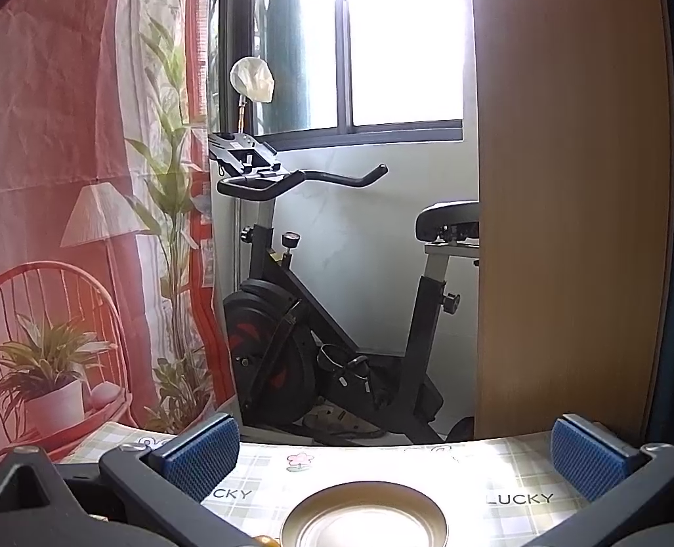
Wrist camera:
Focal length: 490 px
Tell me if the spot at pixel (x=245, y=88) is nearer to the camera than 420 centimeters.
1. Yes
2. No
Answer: 1. Yes
